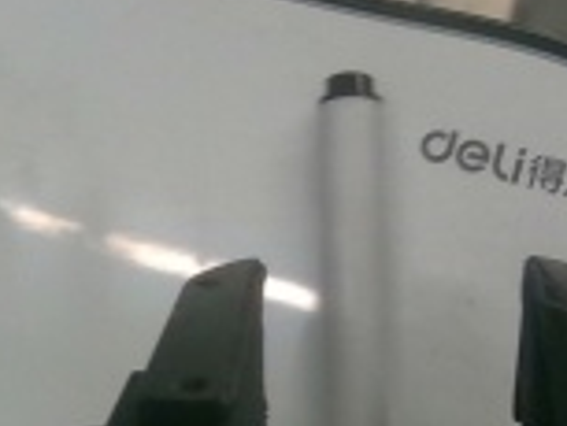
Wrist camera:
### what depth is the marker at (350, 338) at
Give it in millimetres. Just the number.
125

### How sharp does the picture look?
It looks soft and somewhat blurry, with little fine detail.

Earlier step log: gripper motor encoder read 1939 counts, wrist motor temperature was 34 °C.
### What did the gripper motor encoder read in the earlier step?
1939 counts

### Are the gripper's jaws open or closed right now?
Open

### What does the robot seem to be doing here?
Apparently getting ready to grasp a marker

